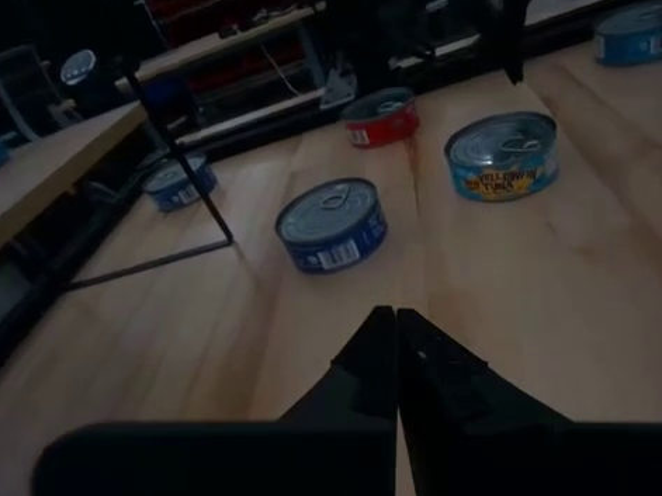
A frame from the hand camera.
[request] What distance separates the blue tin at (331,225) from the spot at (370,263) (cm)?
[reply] 4.0
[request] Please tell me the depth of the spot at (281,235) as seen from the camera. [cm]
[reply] 35.1
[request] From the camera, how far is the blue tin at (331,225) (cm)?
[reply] 33.6
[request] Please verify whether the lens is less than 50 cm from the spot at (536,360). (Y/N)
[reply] Y
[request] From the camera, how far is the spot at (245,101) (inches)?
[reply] 136.6
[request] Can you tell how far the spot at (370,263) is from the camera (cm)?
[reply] 33.4
